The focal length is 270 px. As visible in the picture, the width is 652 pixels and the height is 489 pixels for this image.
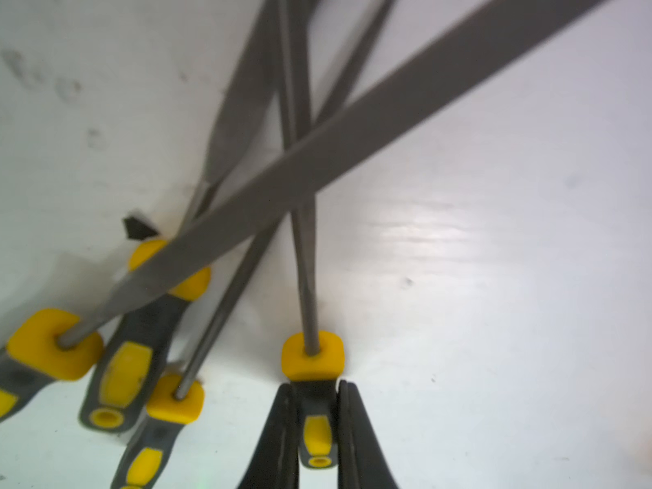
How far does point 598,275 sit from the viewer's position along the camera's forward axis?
8.1cm

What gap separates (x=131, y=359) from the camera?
0.222 feet

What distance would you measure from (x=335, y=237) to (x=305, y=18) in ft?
0.137

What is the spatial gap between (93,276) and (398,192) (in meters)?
0.080

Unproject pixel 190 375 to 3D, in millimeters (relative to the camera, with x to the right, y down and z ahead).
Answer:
(-42, 38, 85)

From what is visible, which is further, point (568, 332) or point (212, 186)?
point (568, 332)

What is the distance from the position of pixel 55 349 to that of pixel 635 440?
0.259m

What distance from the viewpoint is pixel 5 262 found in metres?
0.067

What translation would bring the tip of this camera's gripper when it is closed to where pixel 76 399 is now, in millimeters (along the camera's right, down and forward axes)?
(-90, 3, 3)

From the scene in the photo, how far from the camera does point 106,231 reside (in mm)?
64

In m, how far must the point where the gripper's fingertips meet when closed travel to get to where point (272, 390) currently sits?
0.021

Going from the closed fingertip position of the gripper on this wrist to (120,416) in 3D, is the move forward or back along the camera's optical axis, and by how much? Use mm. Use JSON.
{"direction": "back", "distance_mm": 20}

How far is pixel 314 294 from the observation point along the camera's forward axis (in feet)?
0.255

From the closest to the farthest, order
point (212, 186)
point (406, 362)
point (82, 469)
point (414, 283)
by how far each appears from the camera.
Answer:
point (212, 186)
point (414, 283)
point (406, 362)
point (82, 469)

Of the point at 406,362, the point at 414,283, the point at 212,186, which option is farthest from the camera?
the point at 406,362

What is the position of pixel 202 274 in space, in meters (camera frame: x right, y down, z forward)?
(-0.029, 0.006, 0.064)

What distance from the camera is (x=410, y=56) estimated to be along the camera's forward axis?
50 millimetres

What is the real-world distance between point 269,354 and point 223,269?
36mm

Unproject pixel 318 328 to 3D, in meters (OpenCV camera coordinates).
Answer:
(-0.002, 0.025, 0.087)

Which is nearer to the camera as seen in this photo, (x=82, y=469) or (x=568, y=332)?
(x=568, y=332)

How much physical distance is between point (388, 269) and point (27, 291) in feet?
0.316

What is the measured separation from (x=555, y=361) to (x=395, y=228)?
9.1 centimetres

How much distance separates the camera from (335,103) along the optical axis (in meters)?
0.052

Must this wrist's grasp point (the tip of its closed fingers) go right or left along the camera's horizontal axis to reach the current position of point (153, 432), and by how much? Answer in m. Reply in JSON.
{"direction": "left", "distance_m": 0.058}

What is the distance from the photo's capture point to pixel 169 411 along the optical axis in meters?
0.087

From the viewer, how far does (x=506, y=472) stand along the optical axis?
164 millimetres
